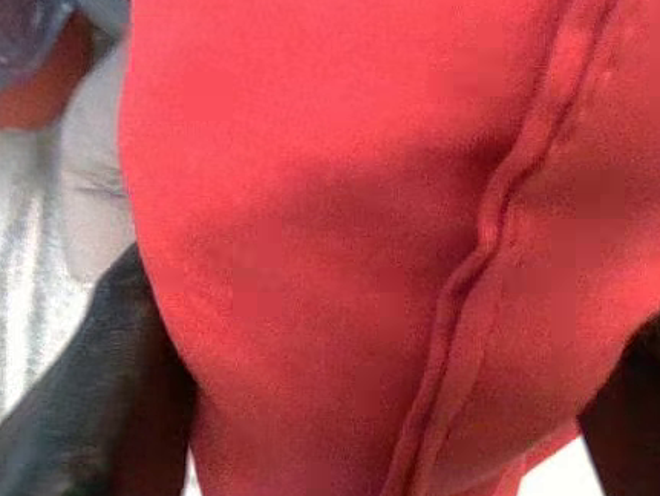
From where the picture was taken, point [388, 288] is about 6.0 cm away.
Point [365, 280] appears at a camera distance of 6.0 cm.
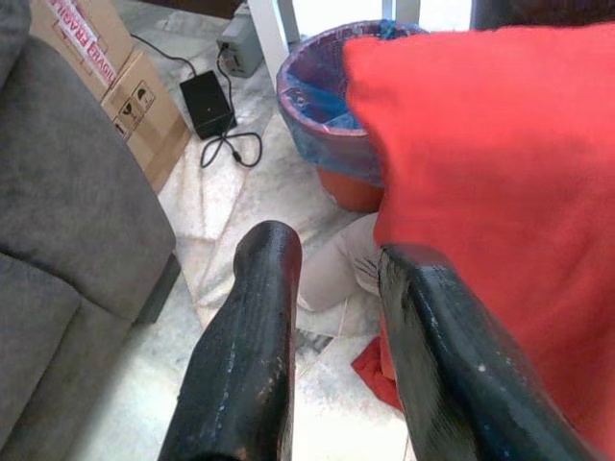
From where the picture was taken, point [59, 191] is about 46.2 cm away.
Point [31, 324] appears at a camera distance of 43.6 cm.
